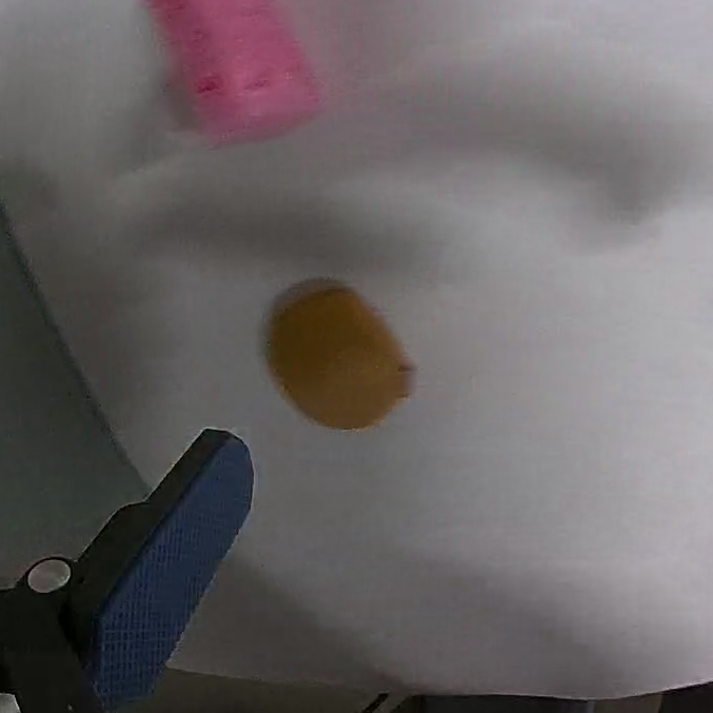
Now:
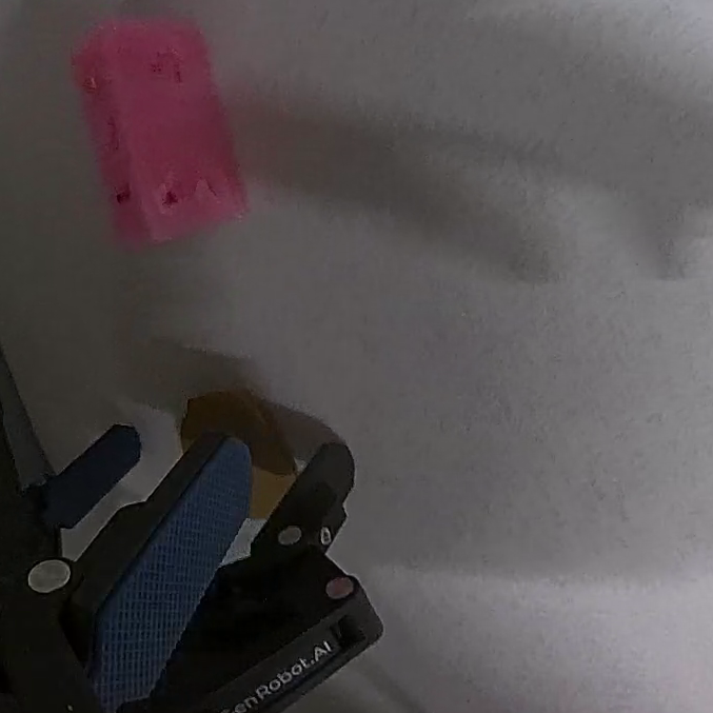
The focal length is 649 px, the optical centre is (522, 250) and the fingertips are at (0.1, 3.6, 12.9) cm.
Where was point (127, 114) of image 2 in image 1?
[209, 15]
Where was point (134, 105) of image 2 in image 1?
[213, 10]
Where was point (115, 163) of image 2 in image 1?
[200, 62]
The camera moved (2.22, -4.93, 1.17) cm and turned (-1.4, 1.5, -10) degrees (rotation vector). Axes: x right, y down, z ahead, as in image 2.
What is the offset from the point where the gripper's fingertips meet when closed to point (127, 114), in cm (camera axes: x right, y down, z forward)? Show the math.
Same point in image 1: (209, 15)
Lens distortion: too large to triangulate
Depth by eye ≈ 14.2 cm
Right of the camera ≈ -10.1 cm
Down from the camera ≈ -3.5 cm
From the fingertips = (right, down, depth) − fingertips = (-10.1, -3.5, 14.2) − (0.1, 3.6, 12.9) = (-10.2, -7.1, 1.3) cm
Would closing now pinch that exact spot? no
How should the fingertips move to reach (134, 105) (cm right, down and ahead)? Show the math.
Same point in image 1: (213, 10)
Lens distortion: too large to triangulate
Depth by eye ≈ 14.4 cm
Right of the camera ≈ -10.1 cm
Down from the camera ≈ -3.8 cm
From the fingertips = (right, down, depth) − fingertips = (-10.1, -3.8, 14.4) − (0.1, 3.6, 12.9) = (-10.2, -7.4, 1.5) cm
Would closing now pinch that exact spot? no
